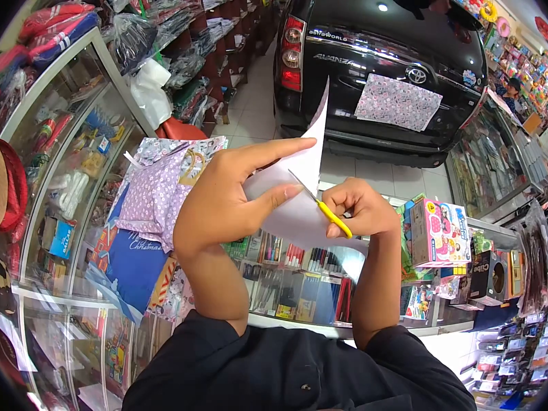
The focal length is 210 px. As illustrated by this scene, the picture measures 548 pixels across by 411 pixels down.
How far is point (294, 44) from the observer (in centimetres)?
82.9

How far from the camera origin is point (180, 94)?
4.330 ft

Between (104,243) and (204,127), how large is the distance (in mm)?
1372

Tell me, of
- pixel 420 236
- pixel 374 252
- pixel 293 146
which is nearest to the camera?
pixel 293 146

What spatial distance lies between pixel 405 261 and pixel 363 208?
0.767 ft

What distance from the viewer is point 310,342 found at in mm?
314

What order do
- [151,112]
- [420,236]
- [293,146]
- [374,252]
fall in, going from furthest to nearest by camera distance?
1. [151,112]
2. [420,236]
3. [374,252]
4. [293,146]

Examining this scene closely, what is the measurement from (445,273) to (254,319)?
0.474 metres

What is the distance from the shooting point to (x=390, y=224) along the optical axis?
264 mm

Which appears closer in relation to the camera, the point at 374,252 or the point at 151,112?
the point at 374,252

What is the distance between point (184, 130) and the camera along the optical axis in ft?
3.282

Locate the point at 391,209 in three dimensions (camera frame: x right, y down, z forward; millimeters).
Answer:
(165, 7, 265)

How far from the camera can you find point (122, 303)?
1.265ft

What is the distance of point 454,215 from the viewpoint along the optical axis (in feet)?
1.078

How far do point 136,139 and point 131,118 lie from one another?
279 millimetres

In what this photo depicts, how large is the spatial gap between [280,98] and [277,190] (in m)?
1.195

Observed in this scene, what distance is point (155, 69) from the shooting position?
25.39 inches

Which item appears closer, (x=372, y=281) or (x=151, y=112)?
(x=372, y=281)

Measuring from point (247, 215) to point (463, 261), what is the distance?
43.8 cm

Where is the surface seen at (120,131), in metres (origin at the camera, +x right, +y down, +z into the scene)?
(-0.616, -0.290, 0.635)

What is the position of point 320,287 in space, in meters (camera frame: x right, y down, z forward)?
(0.145, 0.259, 0.620)

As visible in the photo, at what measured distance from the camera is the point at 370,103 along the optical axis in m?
0.978
